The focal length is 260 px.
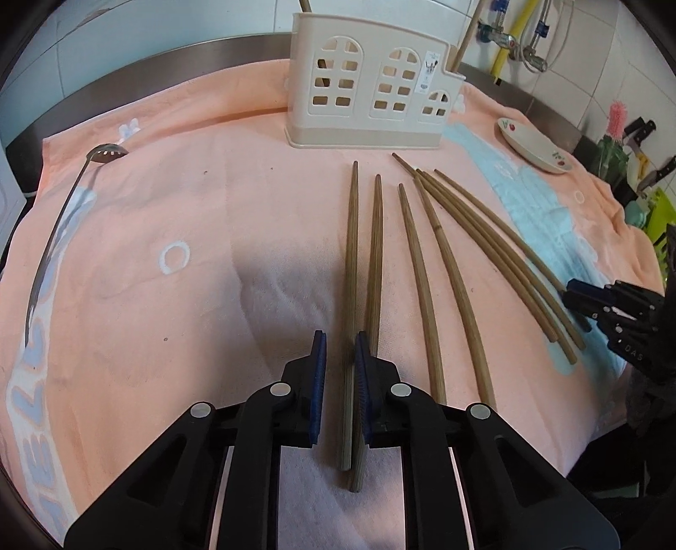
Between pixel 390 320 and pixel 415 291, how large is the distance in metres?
0.028

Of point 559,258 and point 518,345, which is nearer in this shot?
point 518,345

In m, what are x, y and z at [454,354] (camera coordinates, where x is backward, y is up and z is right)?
(-0.141, -0.049, 0.068)

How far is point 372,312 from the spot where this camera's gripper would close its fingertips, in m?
0.029

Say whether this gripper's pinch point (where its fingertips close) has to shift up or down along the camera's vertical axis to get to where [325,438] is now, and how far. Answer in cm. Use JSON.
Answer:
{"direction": "down", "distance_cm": 4.4}

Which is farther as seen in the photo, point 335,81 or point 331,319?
point 335,81

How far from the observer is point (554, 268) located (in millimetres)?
203

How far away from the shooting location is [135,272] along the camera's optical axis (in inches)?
5.44

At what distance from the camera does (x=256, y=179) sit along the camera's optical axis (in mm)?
204

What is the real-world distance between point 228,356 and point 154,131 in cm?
29.8

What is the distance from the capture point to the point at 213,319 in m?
0.132

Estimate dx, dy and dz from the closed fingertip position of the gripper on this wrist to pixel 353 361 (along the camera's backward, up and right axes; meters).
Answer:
(-0.001, -0.012, 0.007)

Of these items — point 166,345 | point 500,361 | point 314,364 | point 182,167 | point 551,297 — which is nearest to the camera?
point 314,364

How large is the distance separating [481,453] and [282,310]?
12.0 centimetres

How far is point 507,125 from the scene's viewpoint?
0.407m

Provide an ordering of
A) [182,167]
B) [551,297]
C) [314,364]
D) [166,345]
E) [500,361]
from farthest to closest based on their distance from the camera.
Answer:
[182,167] → [551,297] → [500,361] → [166,345] → [314,364]

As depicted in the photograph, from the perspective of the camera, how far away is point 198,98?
0.235 m

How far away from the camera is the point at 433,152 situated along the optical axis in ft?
0.938

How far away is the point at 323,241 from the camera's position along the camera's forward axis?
6.90 inches

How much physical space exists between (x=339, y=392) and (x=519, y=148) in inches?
19.01

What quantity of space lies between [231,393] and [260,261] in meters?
0.082

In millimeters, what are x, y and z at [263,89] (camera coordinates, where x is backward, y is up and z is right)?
(-261, 234, -98)

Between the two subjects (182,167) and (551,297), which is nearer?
(551,297)

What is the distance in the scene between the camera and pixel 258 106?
0.273 meters

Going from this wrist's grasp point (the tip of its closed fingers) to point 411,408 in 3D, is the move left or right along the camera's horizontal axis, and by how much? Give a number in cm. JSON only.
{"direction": "right", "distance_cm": 2.1}

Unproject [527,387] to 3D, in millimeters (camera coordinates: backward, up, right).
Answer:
(-131, -77, 127)

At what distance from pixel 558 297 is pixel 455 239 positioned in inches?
4.89
